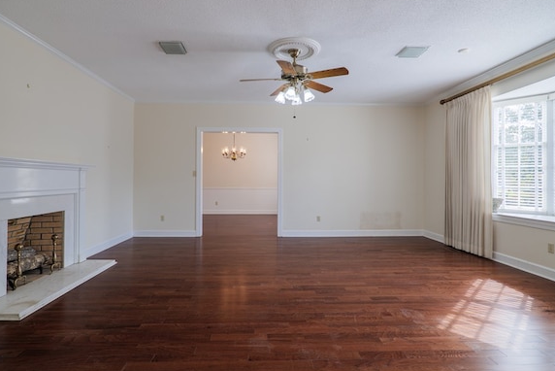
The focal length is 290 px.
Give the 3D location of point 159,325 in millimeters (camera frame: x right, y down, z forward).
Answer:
(-949, 1123, 2316)

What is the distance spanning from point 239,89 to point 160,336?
3895 mm

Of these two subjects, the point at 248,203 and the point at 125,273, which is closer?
the point at 125,273

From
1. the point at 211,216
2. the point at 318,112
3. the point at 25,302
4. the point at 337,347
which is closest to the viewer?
the point at 337,347

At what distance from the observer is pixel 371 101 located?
19.0 ft

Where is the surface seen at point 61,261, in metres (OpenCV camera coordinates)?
(-2.68, 0.94, 3.51)

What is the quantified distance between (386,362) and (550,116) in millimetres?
4180

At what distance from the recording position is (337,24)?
2800mm

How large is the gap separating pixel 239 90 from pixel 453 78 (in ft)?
11.1

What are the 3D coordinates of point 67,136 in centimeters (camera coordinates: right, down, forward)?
(-276, -65, 367)

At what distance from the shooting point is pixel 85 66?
150 inches

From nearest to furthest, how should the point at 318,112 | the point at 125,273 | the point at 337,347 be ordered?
the point at 337,347
the point at 125,273
the point at 318,112

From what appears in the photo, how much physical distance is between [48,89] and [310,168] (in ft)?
14.3

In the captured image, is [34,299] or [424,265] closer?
[34,299]

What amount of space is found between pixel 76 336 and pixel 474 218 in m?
5.12

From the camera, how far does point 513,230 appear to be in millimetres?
4063

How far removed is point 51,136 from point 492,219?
604 centimetres

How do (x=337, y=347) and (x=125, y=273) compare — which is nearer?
(x=337, y=347)

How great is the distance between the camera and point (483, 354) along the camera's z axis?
2070 mm

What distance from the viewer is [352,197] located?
6.00 m

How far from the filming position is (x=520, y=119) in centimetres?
432

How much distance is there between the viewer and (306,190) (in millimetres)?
5923

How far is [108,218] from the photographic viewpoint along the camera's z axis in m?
4.74
